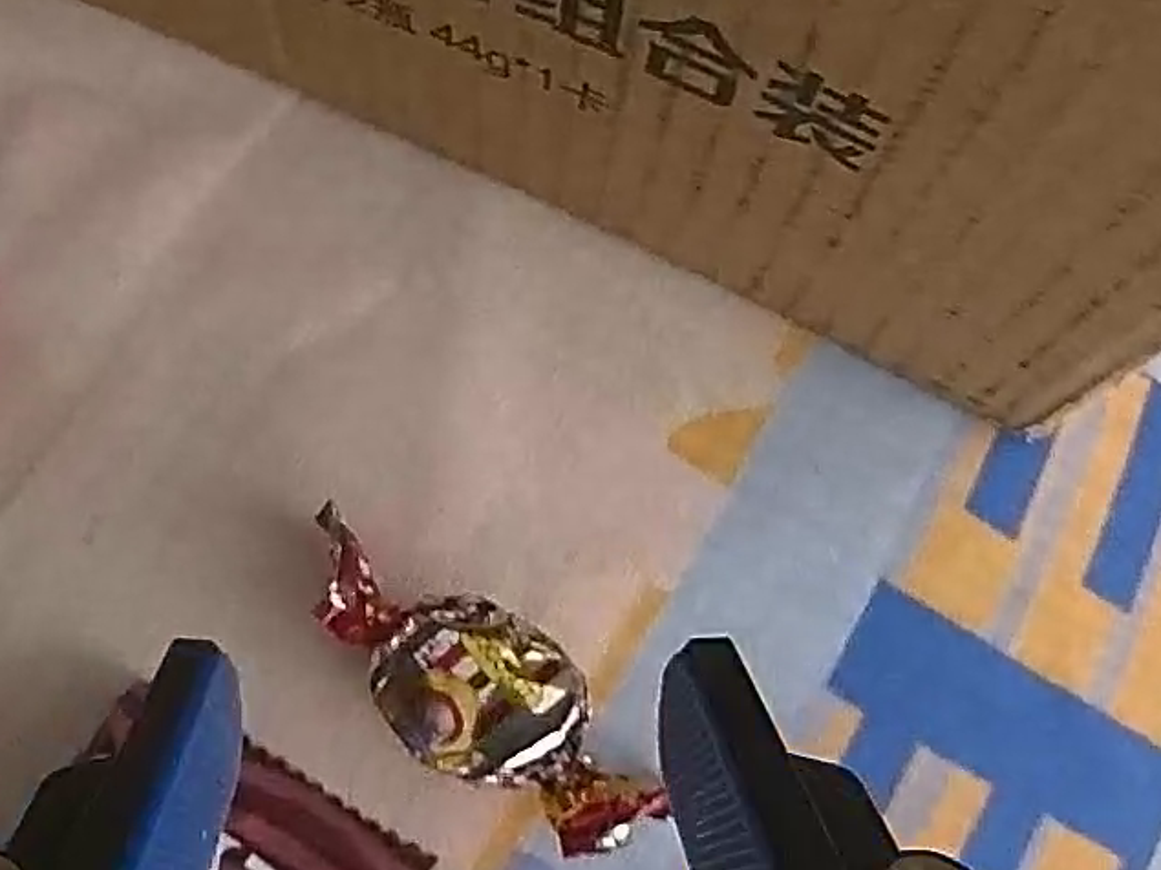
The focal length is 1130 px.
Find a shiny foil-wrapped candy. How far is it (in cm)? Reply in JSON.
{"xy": [479, 691], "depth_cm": 12.7}
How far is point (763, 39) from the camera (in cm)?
10.7
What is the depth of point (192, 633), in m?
0.15
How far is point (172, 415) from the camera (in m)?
0.16
